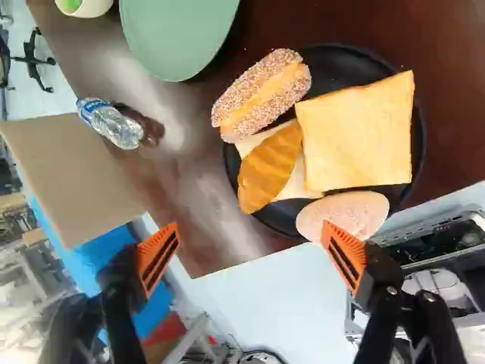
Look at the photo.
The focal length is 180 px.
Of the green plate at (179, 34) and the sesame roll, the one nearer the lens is the sesame roll.
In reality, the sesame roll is 6.1 cm wide.
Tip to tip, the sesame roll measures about 11.9 cm.
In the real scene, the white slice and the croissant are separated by 5.3 cm, point to point.
